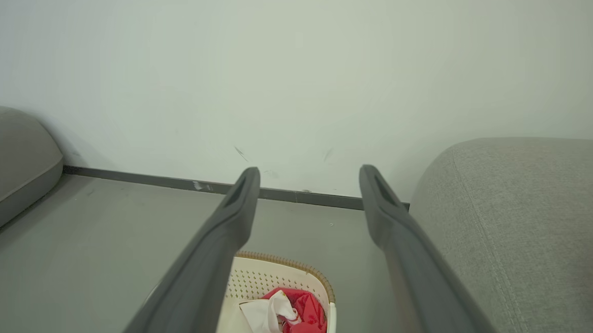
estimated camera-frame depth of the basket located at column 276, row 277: 0.480 m
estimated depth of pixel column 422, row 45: 0.441 m
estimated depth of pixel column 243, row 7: 0.484 m
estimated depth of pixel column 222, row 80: 0.595 m
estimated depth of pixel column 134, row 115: 0.740 m
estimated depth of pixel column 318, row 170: 0.680 m
